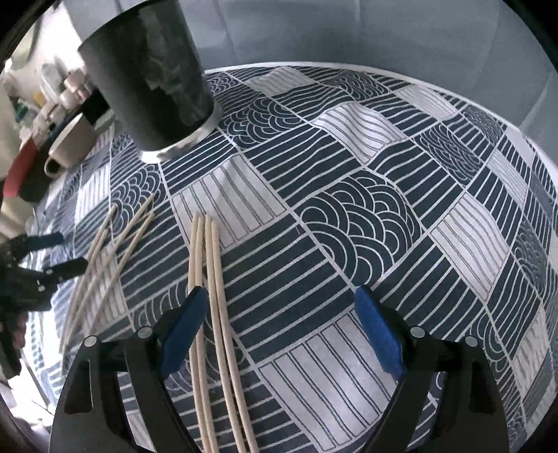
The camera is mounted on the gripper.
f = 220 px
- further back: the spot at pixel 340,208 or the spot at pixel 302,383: spot at pixel 340,208
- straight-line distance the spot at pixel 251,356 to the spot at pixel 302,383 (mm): 33
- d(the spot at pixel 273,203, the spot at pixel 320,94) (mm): 164
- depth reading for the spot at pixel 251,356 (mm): 110
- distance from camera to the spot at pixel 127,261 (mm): 149
